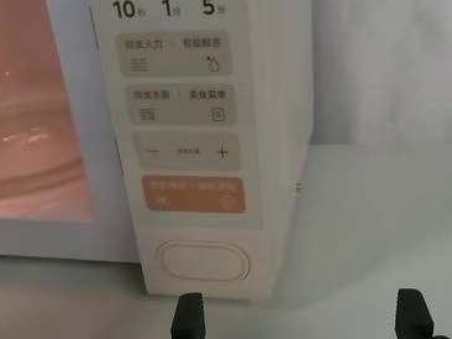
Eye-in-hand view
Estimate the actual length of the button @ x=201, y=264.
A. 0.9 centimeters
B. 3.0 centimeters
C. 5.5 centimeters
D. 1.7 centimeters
C

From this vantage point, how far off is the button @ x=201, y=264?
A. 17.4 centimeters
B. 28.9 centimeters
B

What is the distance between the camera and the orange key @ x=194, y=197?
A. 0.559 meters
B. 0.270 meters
B

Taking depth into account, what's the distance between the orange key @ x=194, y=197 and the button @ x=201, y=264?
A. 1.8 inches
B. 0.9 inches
A

